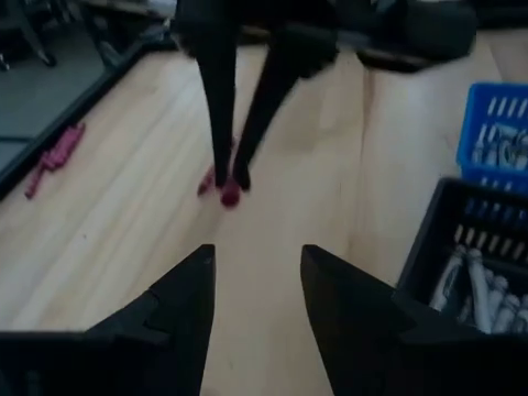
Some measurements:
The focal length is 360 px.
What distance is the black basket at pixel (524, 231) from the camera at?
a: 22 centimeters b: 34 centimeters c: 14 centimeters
a: 22 centimeters
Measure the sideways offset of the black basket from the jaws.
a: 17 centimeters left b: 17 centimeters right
b: 17 centimeters right
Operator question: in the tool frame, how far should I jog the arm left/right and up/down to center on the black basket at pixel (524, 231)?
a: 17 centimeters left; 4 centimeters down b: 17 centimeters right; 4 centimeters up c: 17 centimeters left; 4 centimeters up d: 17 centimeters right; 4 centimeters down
d: 17 centimeters right; 4 centimeters down
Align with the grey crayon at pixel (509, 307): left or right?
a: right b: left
a: right
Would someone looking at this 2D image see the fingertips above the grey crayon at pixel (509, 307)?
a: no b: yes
b: yes
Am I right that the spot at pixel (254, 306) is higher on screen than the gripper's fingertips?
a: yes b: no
b: no
